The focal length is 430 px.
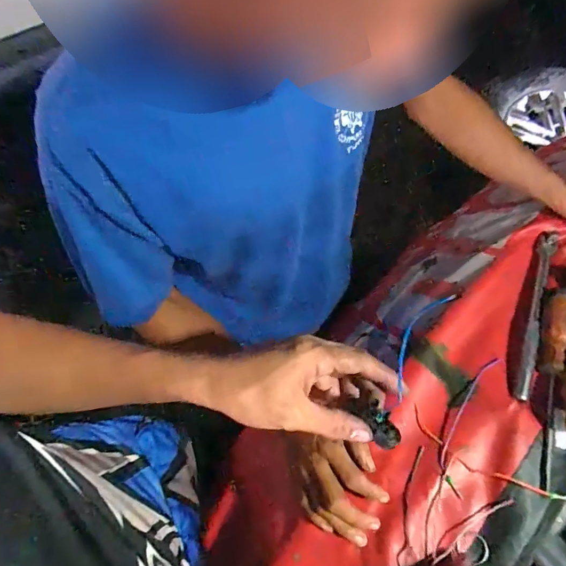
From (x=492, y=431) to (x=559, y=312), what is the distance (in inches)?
6.23

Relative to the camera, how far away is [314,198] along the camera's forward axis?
54.0 centimetres

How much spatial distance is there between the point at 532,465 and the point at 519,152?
1.180ft

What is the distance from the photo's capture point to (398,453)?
0.452m

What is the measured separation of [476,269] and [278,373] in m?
0.358

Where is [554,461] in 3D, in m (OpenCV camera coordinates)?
(0.262, 0.172, 0.407)

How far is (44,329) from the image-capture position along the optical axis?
394 mm

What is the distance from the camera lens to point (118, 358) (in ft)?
1.191

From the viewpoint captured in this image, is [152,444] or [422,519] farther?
[152,444]

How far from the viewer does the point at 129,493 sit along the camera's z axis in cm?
38.0

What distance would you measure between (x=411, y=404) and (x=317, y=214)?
26.1 centimetres

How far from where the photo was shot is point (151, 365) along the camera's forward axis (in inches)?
13.95

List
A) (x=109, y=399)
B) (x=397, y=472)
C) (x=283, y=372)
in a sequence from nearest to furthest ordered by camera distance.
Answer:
(x=283, y=372) < (x=109, y=399) < (x=397, y=472)

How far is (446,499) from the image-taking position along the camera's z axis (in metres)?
0.412

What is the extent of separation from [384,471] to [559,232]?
38.0cm

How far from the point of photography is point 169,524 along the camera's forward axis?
15.94 inches

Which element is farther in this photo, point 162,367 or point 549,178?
point 549,178

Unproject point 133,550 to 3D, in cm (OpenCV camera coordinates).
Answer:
(-11.3, 20.3, 32.6)

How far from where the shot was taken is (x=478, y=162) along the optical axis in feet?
1.775

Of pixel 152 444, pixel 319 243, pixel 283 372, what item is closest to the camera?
pixel 283 372

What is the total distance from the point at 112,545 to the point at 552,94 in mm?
2004

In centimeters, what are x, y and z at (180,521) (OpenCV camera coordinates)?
(-10.9, 25.4, 45.6)
